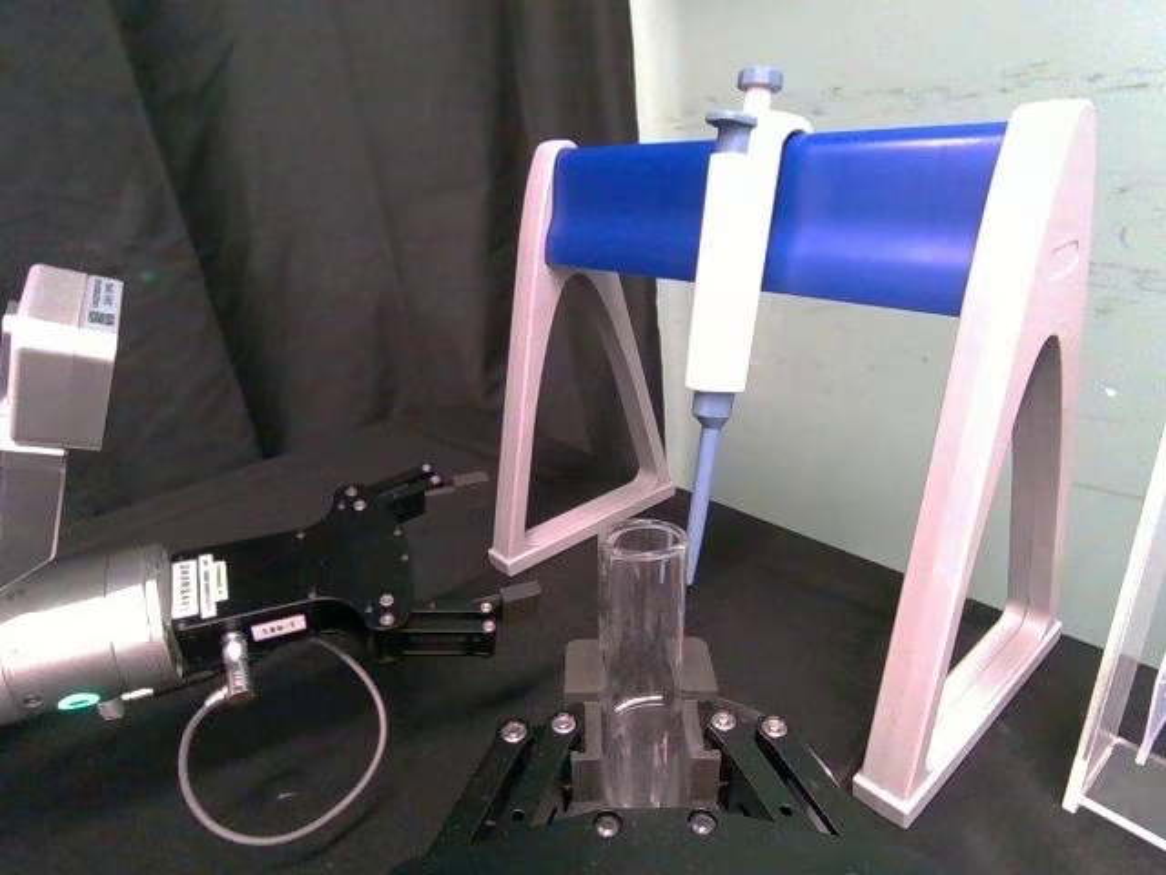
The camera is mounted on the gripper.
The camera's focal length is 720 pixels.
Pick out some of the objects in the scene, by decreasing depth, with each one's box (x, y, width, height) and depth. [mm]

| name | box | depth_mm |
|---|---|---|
| white and blue pipette | [685, 66, 126, 517] | 298 |
| blue and white stand | [490, 100, 605, 726] | 245 |

